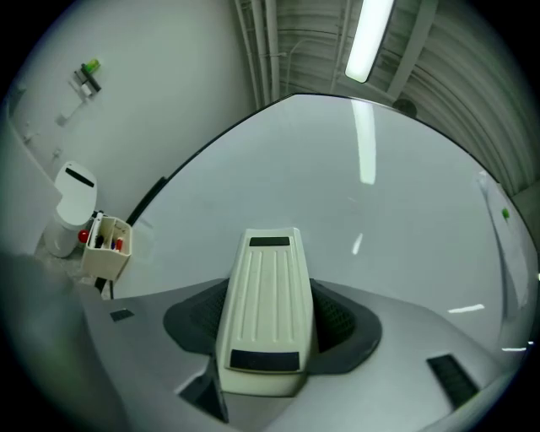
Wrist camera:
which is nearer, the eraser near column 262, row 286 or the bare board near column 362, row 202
The eraser.

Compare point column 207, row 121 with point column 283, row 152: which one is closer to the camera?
Point column 283, row 152.

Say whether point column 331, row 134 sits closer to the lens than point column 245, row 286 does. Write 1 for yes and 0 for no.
0

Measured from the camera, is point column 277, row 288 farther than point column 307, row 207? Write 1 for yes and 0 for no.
0

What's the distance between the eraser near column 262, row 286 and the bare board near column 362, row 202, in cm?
13.4 centimeters.

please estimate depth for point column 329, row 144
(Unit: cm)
18.7 centimeters.

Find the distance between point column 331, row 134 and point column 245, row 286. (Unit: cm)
26.5 centimeters.

